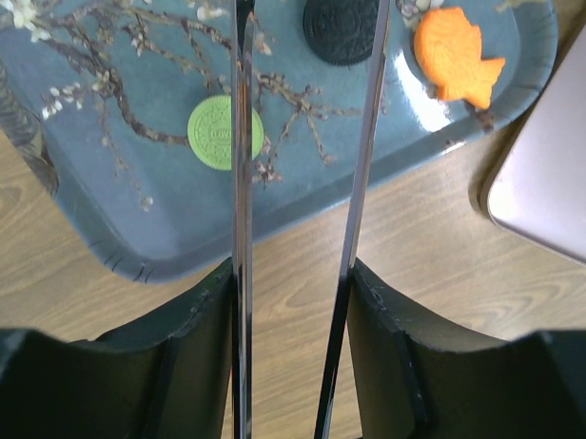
point (431, 238) camera depth: 10.1 inches
camera depth of point (512, 104): 8.4 inches
which farther point (281, 227) vs point (319, 36): point (281, 227)
dist point (319, 36) to point (120, 76): 4.8 inches
point (120, 76) camera depth: 8.8 inches
sensor-to-point (146, 7) distance: 8.3 inches
estimated depth of point (579, 94): 8.7 inches
